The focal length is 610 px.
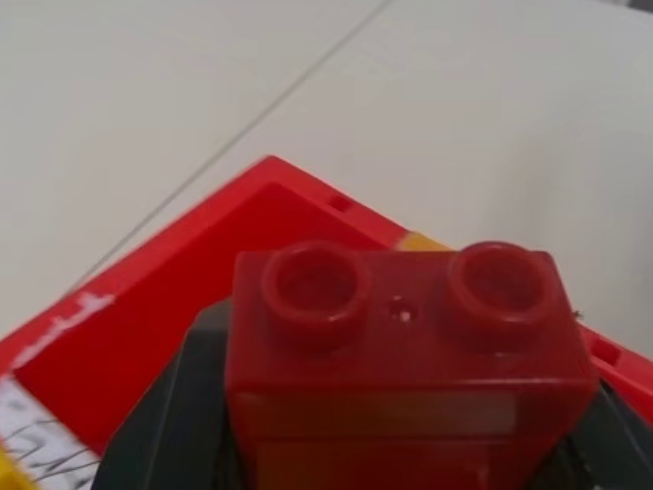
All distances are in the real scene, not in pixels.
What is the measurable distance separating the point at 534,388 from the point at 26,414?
112 millimetres

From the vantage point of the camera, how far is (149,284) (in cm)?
15.7

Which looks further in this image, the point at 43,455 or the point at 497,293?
the point at 43,455

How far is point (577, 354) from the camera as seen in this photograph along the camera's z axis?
0.206ft

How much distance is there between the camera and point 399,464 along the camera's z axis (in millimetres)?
68

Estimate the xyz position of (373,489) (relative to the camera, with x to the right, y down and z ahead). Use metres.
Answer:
(0.006, 0.029, 0.071)

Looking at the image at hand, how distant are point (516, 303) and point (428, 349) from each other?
11 mm

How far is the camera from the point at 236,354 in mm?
61

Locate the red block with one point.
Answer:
(404, 397)

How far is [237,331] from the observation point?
63mm

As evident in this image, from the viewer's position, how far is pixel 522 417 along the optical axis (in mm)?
63

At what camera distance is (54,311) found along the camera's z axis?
0.146 m

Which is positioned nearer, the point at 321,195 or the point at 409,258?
the point at 409,258

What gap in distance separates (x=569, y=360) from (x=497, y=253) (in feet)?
0.043

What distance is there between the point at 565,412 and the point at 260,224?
0.131 metres

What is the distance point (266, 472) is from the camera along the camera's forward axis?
6.8 cm

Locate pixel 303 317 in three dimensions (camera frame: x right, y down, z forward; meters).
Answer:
(-0.002, 0.007, 0.060)

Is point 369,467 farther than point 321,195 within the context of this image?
No
